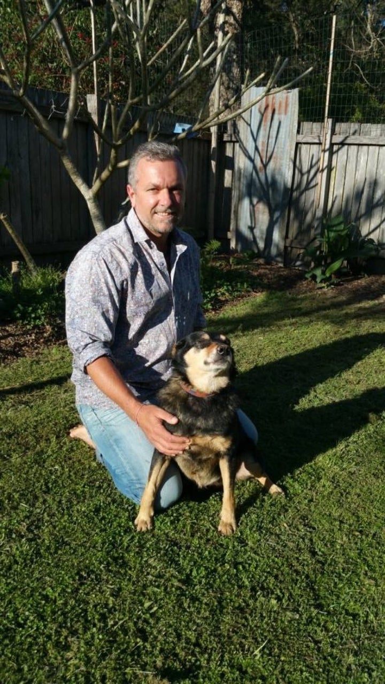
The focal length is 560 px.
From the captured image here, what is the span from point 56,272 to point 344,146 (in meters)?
4.68

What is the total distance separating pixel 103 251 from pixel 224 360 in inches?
33.5

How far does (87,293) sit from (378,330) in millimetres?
4437

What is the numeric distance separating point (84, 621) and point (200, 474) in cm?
101

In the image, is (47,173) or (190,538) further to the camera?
(47,173)

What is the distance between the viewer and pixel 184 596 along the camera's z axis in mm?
2494

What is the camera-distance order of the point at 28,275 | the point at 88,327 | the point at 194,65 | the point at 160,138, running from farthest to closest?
1. the point at 160,138
2. the point at 28,275
3. the point at 194,65
4. the point at 88,327

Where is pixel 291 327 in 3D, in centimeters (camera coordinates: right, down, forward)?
(114, -16, 650)

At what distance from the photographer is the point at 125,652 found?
218cm

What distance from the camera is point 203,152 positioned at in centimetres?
970

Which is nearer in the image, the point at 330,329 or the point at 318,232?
the point at 330,329

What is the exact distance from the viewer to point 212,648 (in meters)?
2.21

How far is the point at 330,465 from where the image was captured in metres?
3.62

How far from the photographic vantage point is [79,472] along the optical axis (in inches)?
135

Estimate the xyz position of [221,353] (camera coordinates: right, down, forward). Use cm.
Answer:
(15, 6, 283)

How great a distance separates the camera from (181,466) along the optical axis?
10.3 feet

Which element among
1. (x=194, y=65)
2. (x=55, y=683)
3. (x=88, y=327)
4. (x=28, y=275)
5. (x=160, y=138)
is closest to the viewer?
(x=55, y=683)

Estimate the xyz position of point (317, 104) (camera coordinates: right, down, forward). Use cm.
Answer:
(220, -416, 988)

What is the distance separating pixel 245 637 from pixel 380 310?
5.65m

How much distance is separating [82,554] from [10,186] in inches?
202

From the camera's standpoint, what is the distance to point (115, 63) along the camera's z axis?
1009cm

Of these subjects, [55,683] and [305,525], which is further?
[305,525]

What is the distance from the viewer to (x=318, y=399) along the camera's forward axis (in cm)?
464
